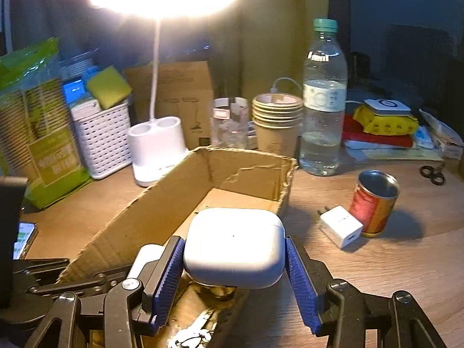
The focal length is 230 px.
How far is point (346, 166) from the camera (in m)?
0.36
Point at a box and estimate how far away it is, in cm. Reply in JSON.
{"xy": [237, 167], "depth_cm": 29.6}
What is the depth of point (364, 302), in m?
0.06
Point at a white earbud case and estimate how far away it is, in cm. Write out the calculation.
Pixel: (234, 234)
Edge pixels: (185, 244), (285, 251)
Span in pixels = sqrt((285 - 185)^2 + (251 - 244)^2) = 100 px
Real span: about 4.9 cm
Distance from the camera = focal length * real span / span in pixels = 230 * 4.9 / 100 = 11.3 cm
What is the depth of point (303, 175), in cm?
35.3
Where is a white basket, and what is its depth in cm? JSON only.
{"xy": [103, 137], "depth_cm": 33.6}
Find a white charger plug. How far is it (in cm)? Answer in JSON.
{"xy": [342, 227], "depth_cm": 23.0}
